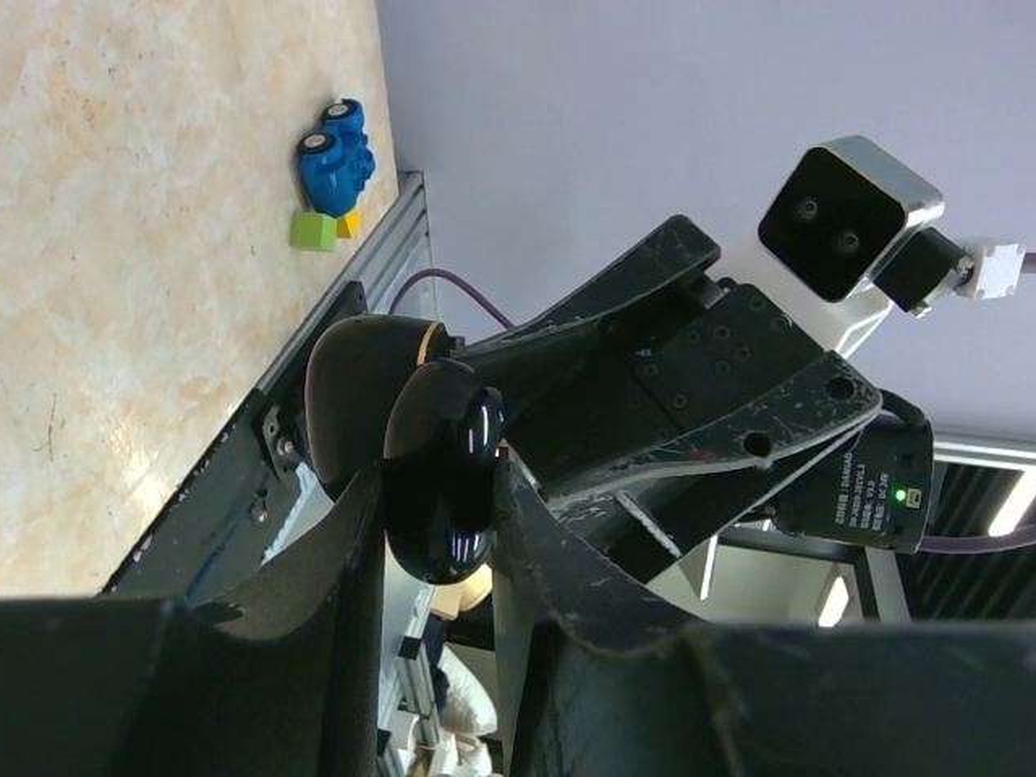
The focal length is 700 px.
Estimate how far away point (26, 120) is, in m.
0.294
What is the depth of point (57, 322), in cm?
32.2
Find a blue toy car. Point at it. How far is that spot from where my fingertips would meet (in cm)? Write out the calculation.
Where the fingertips would meet: pixel (441, 480), depth ≈ 14.9 cm
Blue toy car: pixel (332, 149), depth ≈ 51.4 cm
Forward = object depth − fingertip depth = 51.4 − 14.9 = 36.5 cm
Right of the fingertips ≈ -8.0 cm
Down from the fingertips ≈ -19.5 cm
Distance = √(forward² + right² + down²) = √(36.5² + (-8.0)² + (-19.5)²) = 42.1 cm
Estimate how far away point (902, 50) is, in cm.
58.8
